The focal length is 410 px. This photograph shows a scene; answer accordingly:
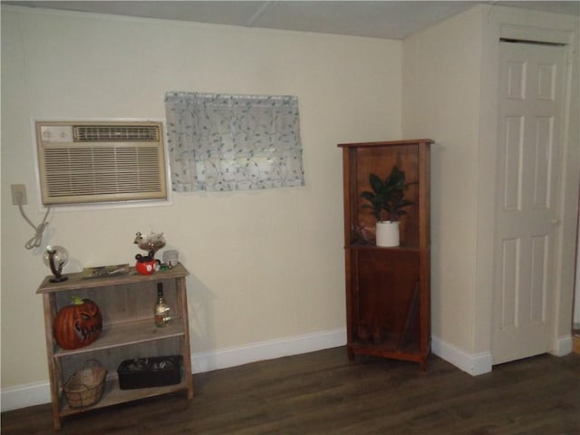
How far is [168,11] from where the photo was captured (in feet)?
8.10

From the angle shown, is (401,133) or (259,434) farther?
(401,133)

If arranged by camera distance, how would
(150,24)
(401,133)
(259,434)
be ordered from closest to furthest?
1. (259,434)
2. (150,24)
3. (401,133)

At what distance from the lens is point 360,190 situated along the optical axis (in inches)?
120

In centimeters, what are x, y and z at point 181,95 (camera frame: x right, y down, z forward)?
(-69, -78, 265)

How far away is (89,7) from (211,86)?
0.81 meters

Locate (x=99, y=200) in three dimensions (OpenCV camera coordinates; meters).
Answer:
(-1.18, -0.10, 2.55)

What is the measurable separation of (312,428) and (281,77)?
7.29ft

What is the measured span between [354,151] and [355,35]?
0.85m

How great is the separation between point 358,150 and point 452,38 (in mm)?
941

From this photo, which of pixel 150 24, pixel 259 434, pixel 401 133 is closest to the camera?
pixel 259 434

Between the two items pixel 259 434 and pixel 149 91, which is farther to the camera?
pixel 149 91

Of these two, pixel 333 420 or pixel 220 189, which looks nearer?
pixel 333 420

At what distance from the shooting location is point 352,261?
3.05m

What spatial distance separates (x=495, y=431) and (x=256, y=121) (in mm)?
2298

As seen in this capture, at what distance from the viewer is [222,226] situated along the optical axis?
284 centimetres

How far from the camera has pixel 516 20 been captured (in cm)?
257

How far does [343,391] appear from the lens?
2.58 meters

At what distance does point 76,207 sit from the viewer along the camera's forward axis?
2525mm

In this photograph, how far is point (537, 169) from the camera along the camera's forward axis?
2781 mm

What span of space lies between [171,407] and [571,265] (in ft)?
9.41

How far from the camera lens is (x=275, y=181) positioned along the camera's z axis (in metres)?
2.90

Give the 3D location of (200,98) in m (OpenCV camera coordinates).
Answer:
(-0.58, -0.78, 2.69)
